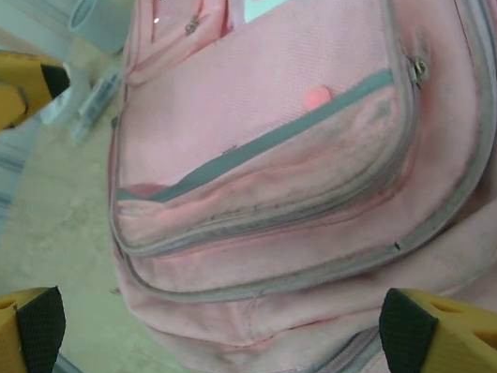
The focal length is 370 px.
### Estimate the distance between the camera and the bag at (319, 159).
16.8cm

### Should the end effector go left or right so it's aligned with the bag at (319, 159)?
right

